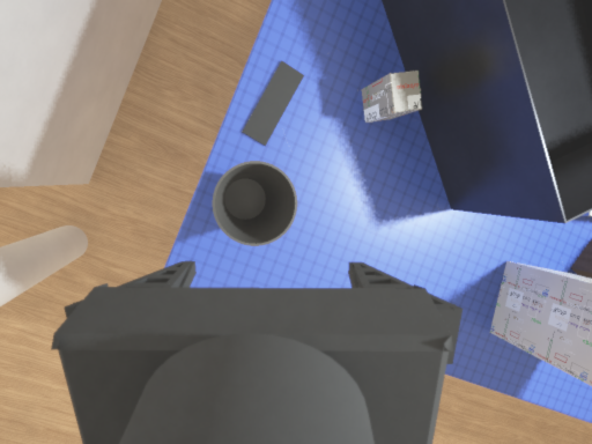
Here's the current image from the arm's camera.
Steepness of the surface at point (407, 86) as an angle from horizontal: 0°
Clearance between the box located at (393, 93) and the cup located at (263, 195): 5 inches
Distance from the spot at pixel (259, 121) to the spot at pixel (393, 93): 5 inches
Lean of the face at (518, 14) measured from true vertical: 90°
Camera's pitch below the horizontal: 76°
